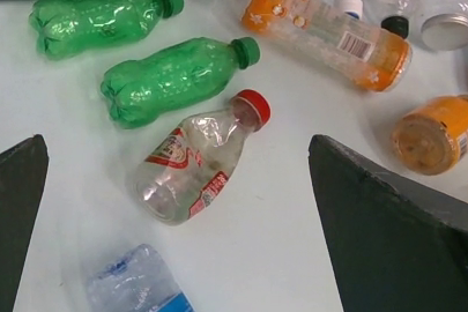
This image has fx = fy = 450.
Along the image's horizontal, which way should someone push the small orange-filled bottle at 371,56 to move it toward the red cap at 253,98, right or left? left
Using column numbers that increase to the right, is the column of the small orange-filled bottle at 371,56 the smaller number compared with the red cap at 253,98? no
